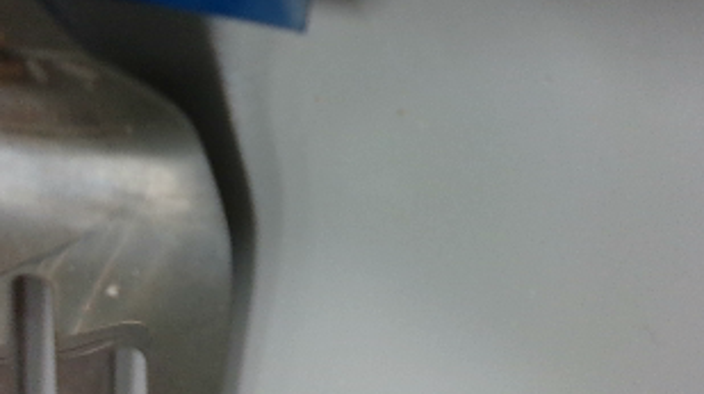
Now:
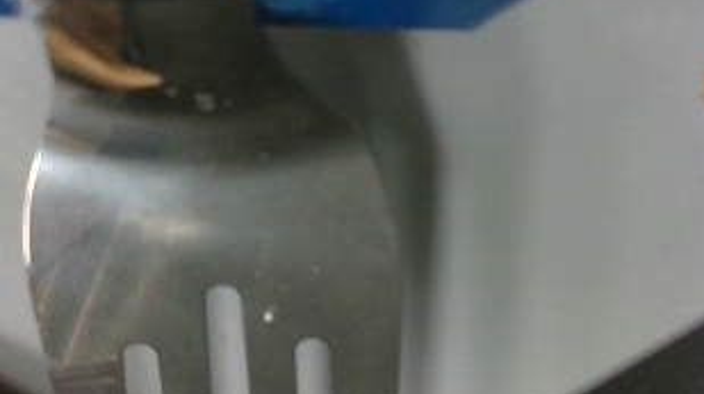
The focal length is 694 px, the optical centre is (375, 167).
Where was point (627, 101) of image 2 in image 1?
[666, 200]
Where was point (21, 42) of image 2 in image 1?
out of view
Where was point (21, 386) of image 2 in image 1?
out of view
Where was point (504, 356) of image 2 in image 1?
out of view
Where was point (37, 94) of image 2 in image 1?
out of view
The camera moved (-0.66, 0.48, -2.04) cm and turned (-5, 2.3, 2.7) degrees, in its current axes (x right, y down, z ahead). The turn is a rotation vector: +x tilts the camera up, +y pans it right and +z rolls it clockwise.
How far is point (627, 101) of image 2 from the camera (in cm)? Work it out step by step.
Same point in image 1: (666, 200)
Lens distortion: small
With the camera's turn undone = (666, 200) rotated by (5, -2.3, -2.7) degrees = (634, 126)
Disparity in y = 126 - 101 = 25 px
Pixels from centre = 126 - 167 = -41 px
Depth = (focal length · move down - pixels from centre · move ahead) / disparity = (694 · 0.48 - (-41) · (-2.04)) / 25 = (333.12 - 83.64) / 25 = 249.48 / 25 = 10.0 cm
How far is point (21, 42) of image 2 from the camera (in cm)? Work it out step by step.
Same point in image 1: out of view, so can't triangulate
Depth by eye ≈ 8.9 cm
